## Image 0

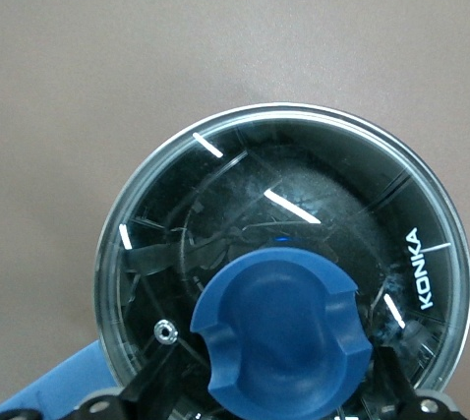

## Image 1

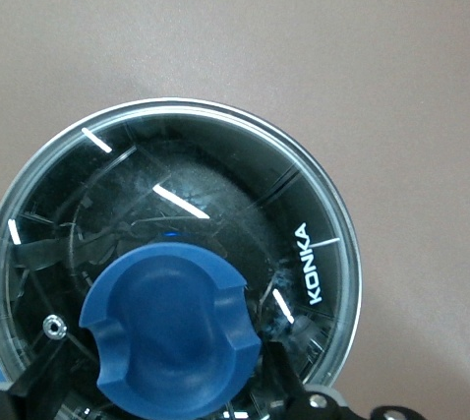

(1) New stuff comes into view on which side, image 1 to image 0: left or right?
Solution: Left.
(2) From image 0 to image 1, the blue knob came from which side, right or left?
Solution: Right.
